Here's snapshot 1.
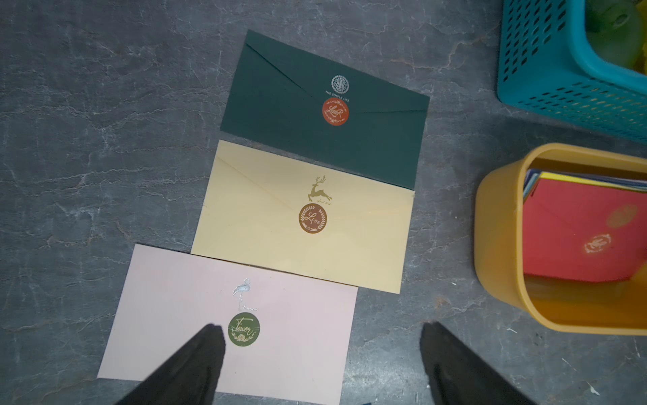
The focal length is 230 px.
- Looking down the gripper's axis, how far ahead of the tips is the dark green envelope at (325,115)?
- approximately 0.202 metres
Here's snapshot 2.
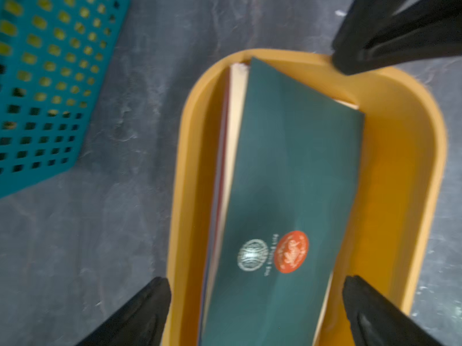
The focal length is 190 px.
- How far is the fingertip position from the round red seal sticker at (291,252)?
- approximately 0.047 metres
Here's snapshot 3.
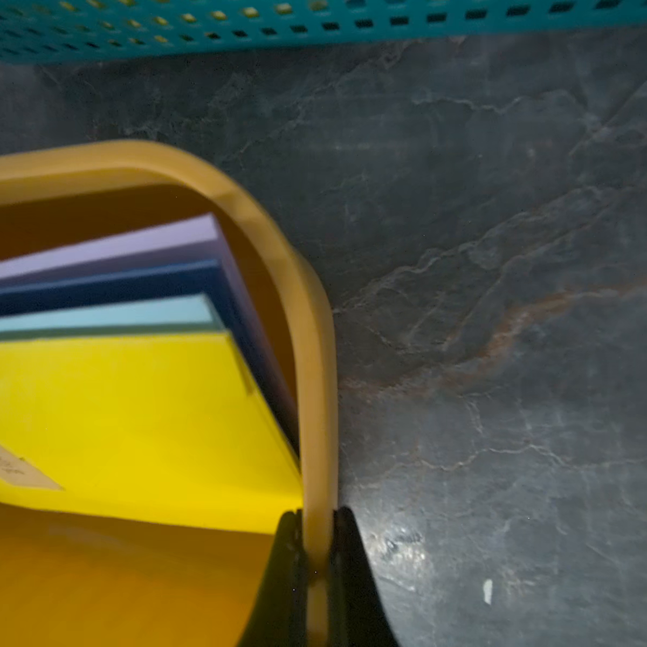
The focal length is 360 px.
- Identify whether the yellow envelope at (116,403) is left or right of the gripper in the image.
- left
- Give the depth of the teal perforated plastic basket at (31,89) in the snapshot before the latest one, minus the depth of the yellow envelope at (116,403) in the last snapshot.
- 0.037 metres
